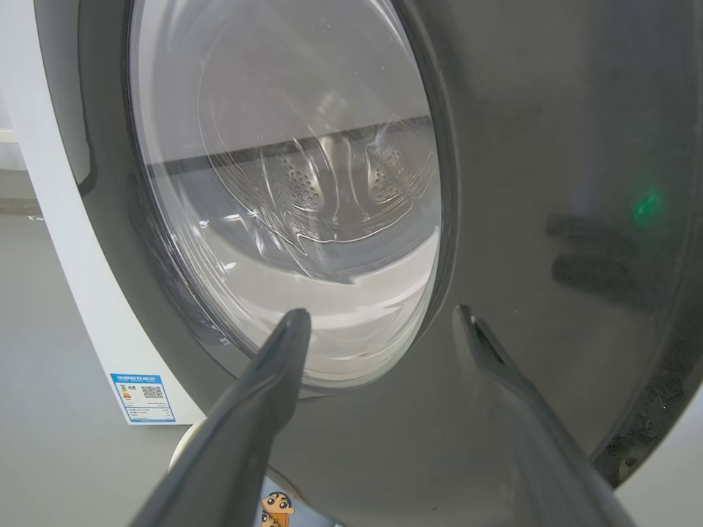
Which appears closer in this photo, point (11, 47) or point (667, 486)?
point (11, 47)

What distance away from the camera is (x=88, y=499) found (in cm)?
50.7

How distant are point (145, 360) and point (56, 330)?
1.374 feet

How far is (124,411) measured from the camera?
1.853ft

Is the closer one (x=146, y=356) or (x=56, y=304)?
(x=146, y=356)

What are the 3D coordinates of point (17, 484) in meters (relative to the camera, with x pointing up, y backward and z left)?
(-0.298, -0.517, 0.449)

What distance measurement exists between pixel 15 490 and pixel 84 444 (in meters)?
0.090

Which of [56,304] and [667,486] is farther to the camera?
[56,304]

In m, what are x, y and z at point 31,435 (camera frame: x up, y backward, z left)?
(-0.259, -0.581, 0.478)

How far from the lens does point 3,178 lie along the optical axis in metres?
1.241

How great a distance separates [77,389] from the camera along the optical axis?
0.659m

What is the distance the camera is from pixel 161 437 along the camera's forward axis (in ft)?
1.930

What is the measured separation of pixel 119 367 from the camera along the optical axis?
0.519 m

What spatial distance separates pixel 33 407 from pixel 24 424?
0.035 metres

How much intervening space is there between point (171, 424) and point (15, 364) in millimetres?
360

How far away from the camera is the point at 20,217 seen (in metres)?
1.201

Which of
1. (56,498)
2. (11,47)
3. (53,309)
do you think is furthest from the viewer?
(53,309)

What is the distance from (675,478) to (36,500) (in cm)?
94.3

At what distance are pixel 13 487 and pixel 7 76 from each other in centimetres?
52.0

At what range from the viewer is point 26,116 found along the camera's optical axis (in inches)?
13.97

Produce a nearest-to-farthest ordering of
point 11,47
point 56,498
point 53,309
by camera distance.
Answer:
point 11,47 → point 56,498 → point 53,309

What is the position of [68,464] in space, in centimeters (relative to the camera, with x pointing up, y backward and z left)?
(-28.5, -54.7, 39.9)

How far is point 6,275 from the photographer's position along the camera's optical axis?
3.080 feet
